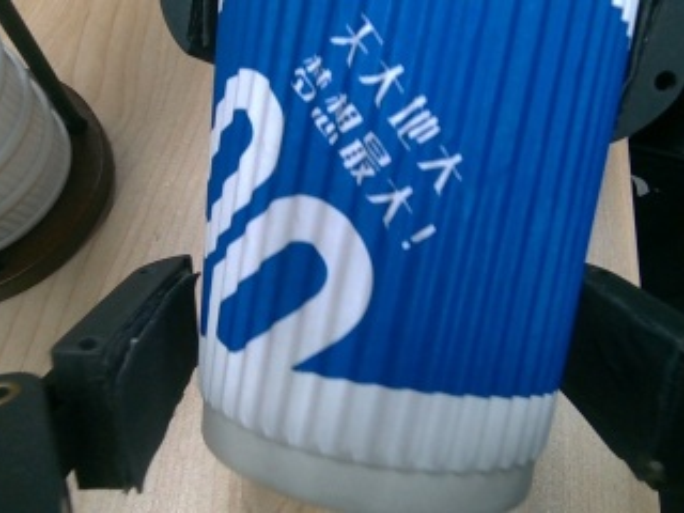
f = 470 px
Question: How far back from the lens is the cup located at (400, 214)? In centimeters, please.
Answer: The depth is 5.5 cm.

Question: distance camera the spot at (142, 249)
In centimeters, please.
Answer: About 17.6 cm from the camera.

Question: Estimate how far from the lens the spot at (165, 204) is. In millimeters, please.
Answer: About 184 mm from the camera.

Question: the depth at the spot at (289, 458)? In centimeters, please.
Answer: Close to 6.0 cm.

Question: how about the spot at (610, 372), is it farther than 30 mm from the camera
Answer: Yes

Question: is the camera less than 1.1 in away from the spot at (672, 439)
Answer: No

